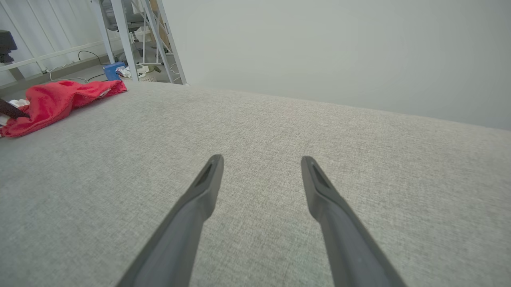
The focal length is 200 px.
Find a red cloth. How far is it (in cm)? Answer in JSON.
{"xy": [54, 98], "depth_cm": 30.0}
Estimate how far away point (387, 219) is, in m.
0.124
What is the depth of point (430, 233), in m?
0.114
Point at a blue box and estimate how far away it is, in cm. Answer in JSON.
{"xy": [109, 69], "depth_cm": 142.9}
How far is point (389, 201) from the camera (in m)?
0.134
